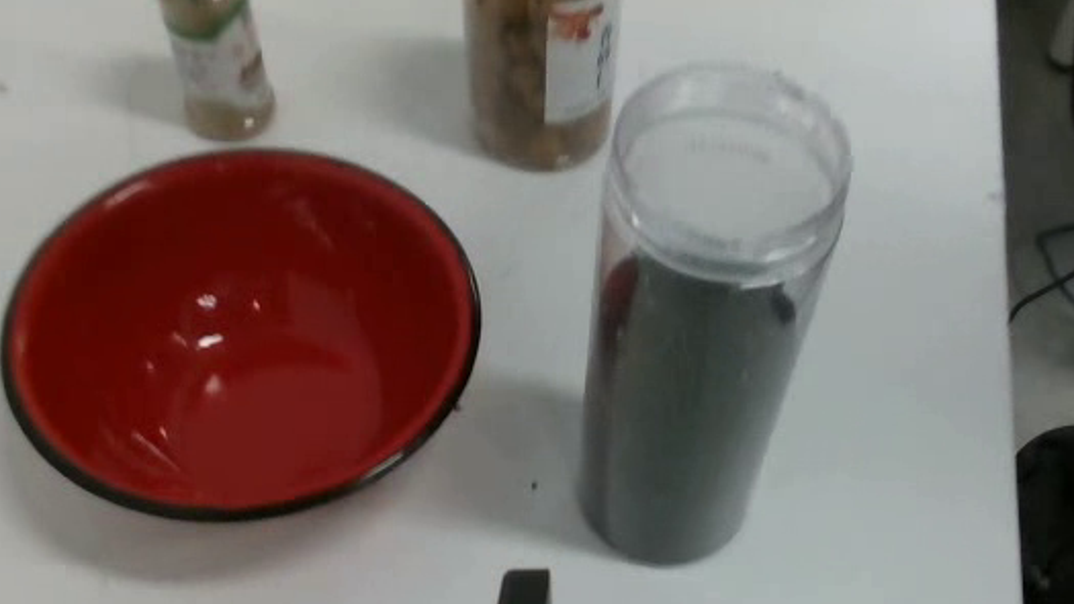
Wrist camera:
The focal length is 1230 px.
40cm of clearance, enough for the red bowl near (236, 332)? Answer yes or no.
Yes

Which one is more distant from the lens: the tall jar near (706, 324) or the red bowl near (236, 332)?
The red bowl

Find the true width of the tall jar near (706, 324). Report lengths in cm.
5.9cm

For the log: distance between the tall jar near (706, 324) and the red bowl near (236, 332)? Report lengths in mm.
230mm

